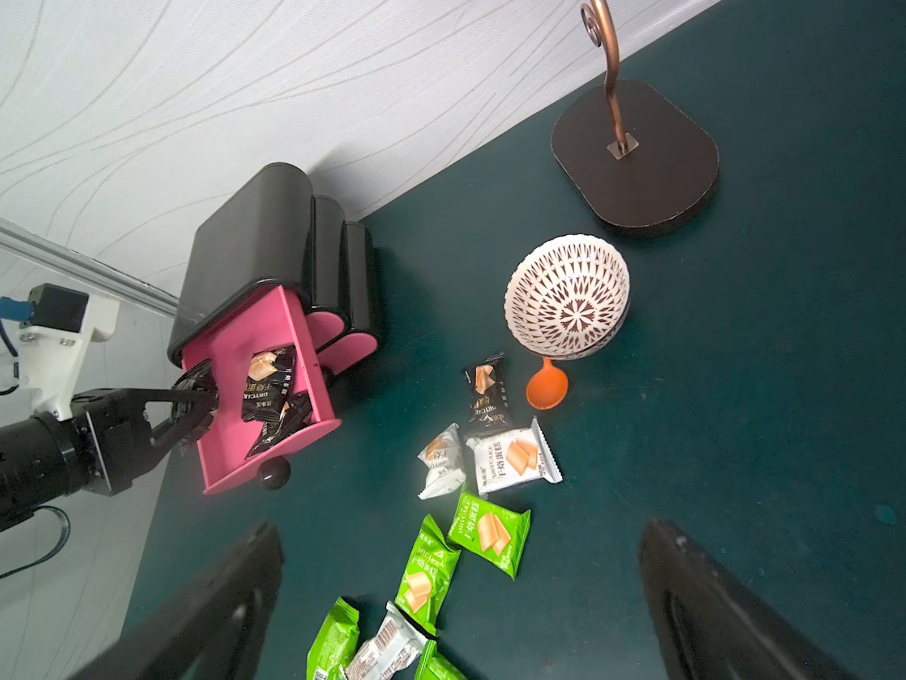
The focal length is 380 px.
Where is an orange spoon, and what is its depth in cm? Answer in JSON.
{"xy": [548, 386], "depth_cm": 37.1}
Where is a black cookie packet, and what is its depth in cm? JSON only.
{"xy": [269, 378], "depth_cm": 40.7}
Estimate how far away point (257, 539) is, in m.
0.093
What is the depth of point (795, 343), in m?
0.293
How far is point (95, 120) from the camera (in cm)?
49.8
